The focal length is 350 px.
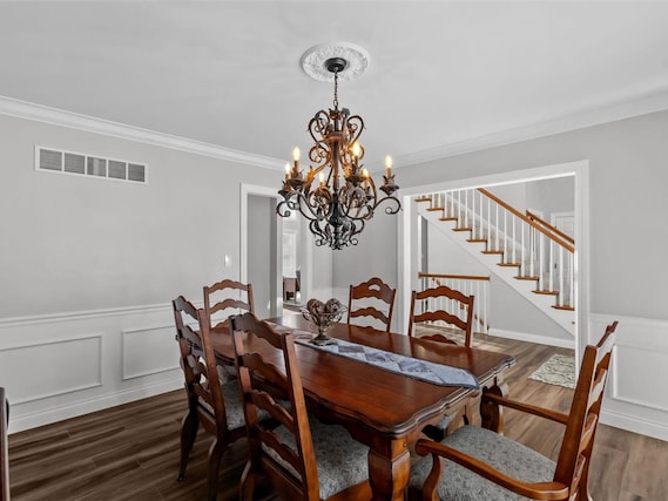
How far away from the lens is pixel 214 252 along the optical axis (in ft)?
12.4

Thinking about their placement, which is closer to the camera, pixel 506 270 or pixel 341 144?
pixel 341 144

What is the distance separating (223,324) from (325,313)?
3.49ft

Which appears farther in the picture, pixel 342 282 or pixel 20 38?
pixel 342 282

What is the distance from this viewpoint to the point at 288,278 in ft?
30.1

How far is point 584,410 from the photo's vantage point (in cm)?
111

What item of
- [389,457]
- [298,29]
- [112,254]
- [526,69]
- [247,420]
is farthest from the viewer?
[112,254]

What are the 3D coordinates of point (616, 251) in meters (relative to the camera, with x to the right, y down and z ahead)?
(2.25, 0.01, 2.91)

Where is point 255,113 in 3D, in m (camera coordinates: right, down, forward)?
(-0.64, -1.12, 2.85)

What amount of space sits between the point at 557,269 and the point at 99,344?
597cm

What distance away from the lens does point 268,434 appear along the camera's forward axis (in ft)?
4.78

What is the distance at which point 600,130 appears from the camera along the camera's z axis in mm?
2979

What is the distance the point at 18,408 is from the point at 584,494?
11.9 feet

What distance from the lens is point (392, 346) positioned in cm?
216

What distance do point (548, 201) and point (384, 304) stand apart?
4.46 m

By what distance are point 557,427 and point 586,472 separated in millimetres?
1735

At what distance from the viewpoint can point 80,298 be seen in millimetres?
2920

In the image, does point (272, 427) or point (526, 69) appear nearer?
point (272, 427)

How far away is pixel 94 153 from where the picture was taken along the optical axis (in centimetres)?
301

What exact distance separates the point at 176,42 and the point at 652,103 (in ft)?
10.9

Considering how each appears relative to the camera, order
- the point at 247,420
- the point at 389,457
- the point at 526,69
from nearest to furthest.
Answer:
the point at 389,457 < the point at 247,420 < the point at 526,69

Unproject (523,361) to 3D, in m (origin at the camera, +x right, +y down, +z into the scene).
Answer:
(2.36, 1.40, 4.53)

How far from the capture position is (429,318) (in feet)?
8.55
